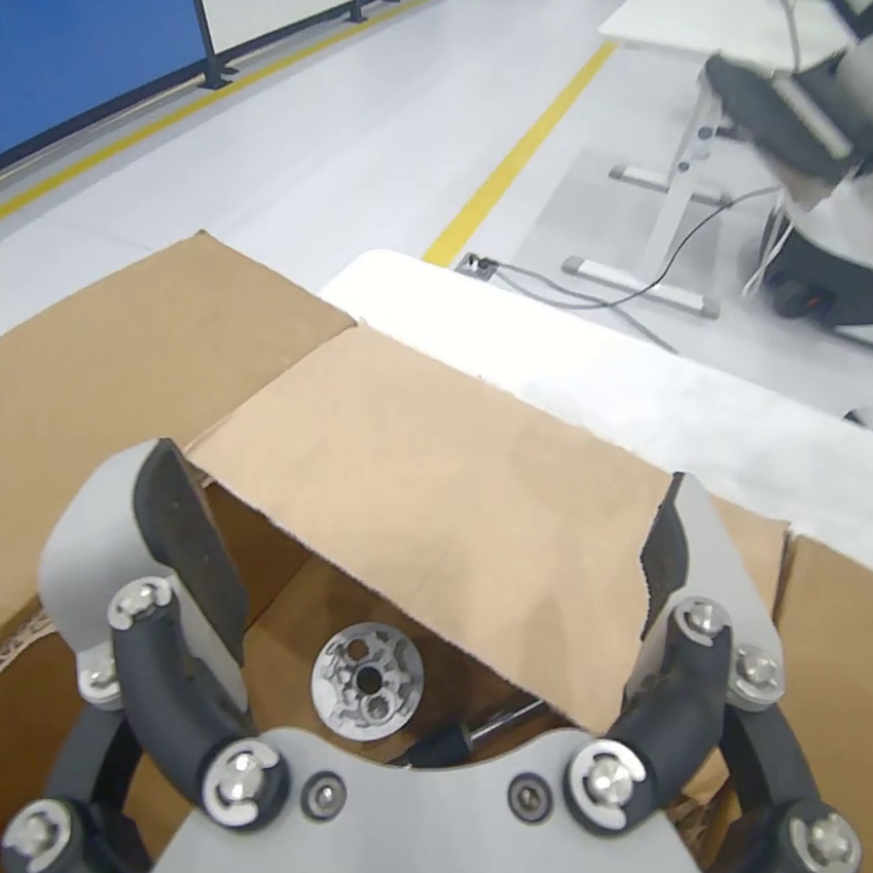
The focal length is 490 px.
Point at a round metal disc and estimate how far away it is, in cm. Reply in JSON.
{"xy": [367, 679], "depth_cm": 29.9}
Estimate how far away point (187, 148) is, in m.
2.087
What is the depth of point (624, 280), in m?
1.539
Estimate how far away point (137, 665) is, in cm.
7.4
